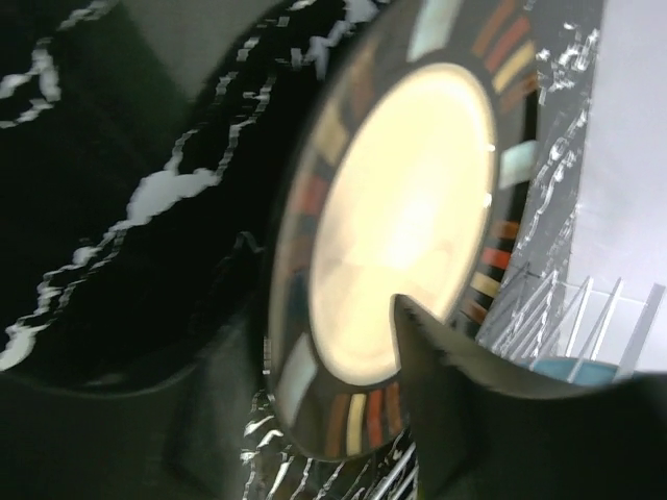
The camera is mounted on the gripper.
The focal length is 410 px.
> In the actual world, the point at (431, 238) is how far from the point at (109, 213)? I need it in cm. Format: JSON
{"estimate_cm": 16.0}
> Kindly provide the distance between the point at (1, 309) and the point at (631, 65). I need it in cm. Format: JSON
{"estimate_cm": 49.5}
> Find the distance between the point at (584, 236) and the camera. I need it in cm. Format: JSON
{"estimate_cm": 56.5}
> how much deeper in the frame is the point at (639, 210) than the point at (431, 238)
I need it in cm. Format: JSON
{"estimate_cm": 26.4}
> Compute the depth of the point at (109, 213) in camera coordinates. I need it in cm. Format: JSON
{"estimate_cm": 10.4}
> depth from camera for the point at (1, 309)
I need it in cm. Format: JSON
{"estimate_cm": 9.3}
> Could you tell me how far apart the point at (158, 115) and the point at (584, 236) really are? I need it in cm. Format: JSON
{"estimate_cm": 60.7}
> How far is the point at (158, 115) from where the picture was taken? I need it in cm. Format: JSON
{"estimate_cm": 10.6}
